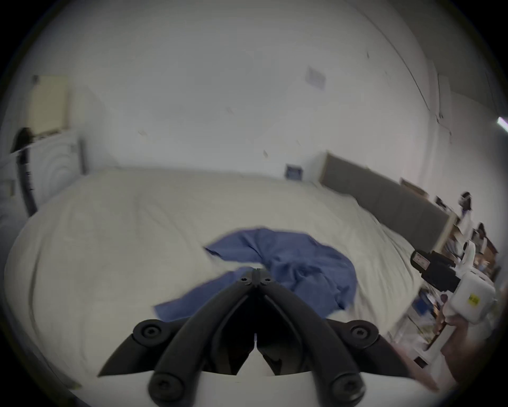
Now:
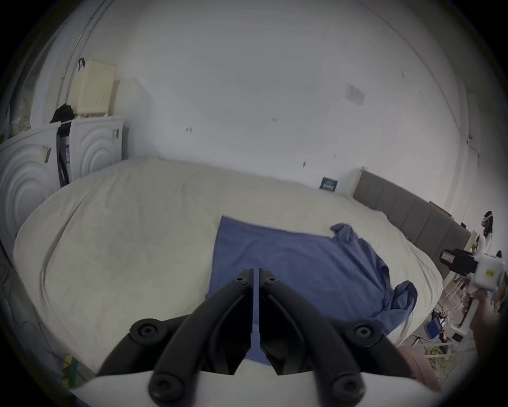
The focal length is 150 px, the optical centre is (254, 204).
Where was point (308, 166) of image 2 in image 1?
[268, 156]
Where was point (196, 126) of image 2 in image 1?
[151, 128]
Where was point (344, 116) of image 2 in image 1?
[305, 102]
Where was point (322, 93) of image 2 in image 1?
[281, 80]
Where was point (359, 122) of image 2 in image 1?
[322, 106]
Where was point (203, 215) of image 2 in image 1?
[158, 228]
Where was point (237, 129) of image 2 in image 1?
[193, 126]
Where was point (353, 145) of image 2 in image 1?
[316, 130]
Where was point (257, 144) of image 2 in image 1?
[215, 139]
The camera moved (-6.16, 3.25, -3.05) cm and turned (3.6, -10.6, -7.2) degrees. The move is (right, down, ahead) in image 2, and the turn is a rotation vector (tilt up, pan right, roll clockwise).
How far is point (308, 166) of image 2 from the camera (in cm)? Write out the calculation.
Match in image 1: (268, 156)
Lens distortion: small
With the camera's turn undone = (268, 156) rotated by (-3.6, 10.6, 7.2) degrees = (302, 168)
Parallax in x = 302 - 308 = -6 px, too small to triangulate
Estimated depth ≈ 128.1 cm
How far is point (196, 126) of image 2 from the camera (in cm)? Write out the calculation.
Match in image 1: (151, 128)
Lens distortion: too large to triangulate
Estimated depth ≈ 100.3 cm
